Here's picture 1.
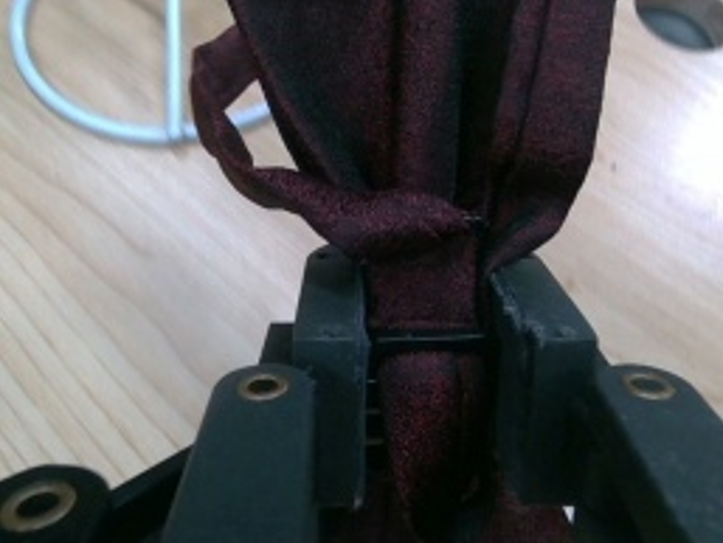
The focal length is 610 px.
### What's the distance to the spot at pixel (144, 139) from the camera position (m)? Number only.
0.231

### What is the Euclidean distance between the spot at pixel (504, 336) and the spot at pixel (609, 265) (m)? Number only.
0.155

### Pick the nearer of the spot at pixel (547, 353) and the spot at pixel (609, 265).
spot at pixel (547, 353)

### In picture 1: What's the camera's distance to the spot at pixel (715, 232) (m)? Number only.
0.234

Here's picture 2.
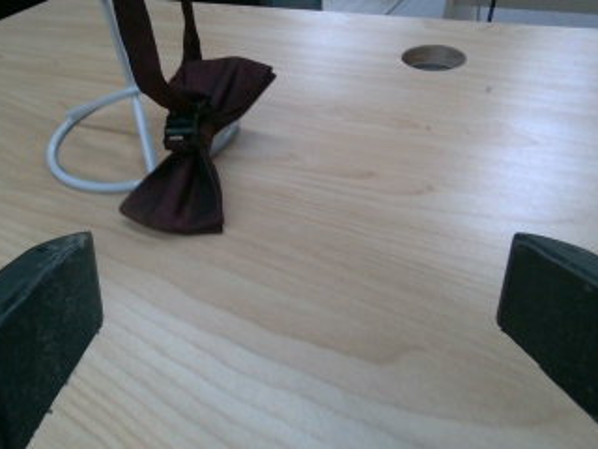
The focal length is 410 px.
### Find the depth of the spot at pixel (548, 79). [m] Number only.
0.295

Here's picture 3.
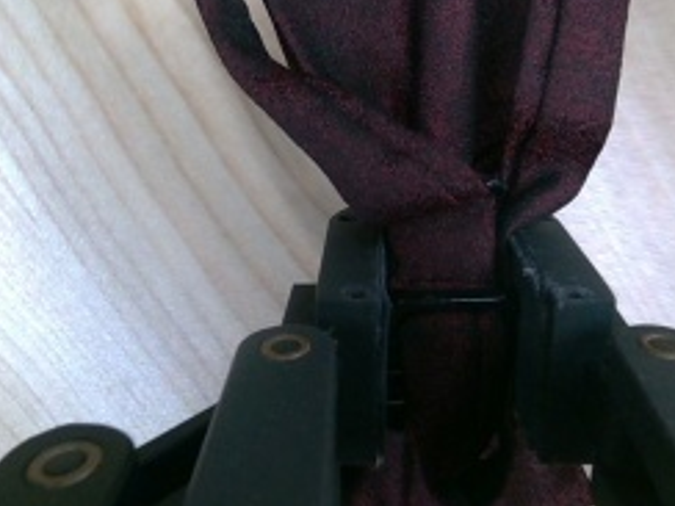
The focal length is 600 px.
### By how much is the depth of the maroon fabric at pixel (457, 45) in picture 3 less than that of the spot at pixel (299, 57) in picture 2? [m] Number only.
0.267

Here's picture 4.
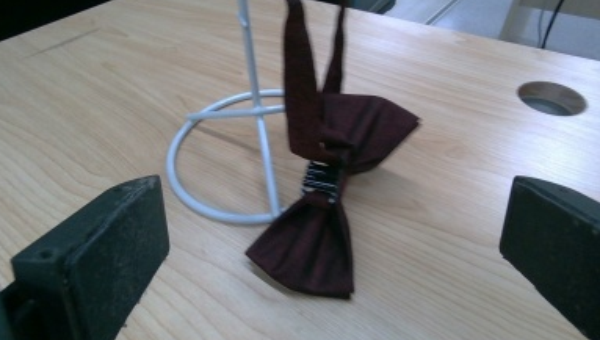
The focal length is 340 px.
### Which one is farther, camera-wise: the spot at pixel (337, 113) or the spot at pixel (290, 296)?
spot at pixel (337, 113)

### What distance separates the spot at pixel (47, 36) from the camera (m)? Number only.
0.411

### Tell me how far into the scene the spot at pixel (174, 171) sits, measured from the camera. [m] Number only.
0.231

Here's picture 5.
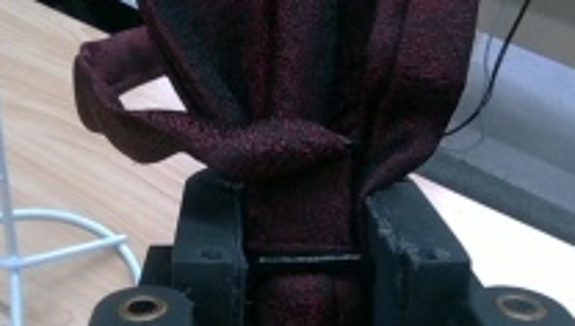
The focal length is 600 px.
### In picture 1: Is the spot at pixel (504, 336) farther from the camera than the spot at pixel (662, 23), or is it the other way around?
spot at pixel (662, 23)

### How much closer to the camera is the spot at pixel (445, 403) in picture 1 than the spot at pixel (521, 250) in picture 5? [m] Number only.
0.330

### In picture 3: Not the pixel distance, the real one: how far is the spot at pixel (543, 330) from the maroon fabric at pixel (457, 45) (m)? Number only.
0.043

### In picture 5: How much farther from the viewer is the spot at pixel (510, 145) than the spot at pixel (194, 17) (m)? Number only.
1.557

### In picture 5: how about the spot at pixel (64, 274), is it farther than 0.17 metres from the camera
Yes

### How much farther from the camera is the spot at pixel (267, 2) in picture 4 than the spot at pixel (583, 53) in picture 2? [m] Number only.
0.132

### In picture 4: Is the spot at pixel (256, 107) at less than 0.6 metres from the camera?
Yes

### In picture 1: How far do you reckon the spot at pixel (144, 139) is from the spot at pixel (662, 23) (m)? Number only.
0.240

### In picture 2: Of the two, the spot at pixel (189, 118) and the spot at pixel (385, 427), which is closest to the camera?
spot at pixel (385, 427)

